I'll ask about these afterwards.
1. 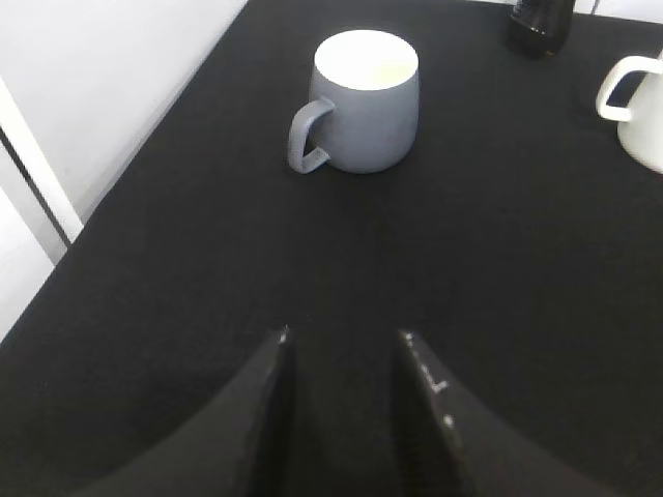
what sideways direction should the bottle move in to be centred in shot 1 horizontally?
left
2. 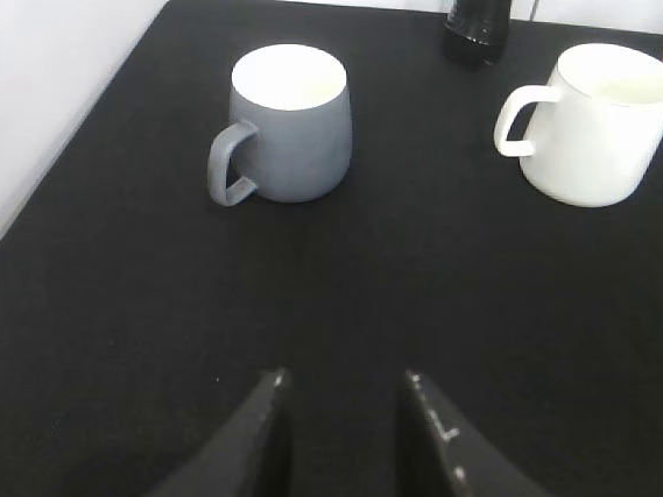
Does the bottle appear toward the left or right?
right
